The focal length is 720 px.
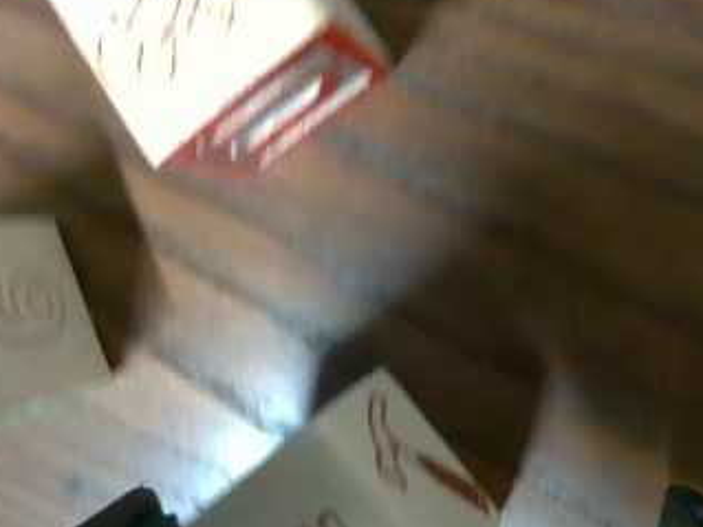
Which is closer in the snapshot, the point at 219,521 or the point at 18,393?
the point at 219,521

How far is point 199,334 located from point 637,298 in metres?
0.075

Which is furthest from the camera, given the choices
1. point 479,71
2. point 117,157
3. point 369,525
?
point 117,157

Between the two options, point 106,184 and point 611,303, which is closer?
point 611,303

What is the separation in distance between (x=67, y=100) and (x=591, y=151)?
95 millimetres

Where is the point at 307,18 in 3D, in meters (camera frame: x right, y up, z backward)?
(-0.005, 0.030, -0.089)

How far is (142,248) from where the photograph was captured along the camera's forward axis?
0.133 m

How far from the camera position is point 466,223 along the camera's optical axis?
0.373 feet

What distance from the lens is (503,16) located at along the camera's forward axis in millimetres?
110

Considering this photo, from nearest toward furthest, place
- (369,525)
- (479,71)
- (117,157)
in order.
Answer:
(369,525)
(479,71)
(117,157)

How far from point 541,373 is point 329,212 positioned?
0.143ft

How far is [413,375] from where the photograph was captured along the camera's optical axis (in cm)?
11.8

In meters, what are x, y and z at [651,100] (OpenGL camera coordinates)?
(0.044, 0.024, -0.104)

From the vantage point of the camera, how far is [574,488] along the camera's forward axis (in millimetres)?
110

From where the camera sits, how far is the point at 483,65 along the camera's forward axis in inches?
4.39

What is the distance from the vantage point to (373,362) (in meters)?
0.120

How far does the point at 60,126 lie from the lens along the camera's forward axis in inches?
5.42

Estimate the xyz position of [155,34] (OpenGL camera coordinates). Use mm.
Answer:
(-25, 30, -96)

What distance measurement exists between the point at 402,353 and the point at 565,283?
2.9 cm

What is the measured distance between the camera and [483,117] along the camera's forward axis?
11.2cm

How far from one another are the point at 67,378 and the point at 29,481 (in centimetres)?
3.6

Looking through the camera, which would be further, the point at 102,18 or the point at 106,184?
the point at 106,184

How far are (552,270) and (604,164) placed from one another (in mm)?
18
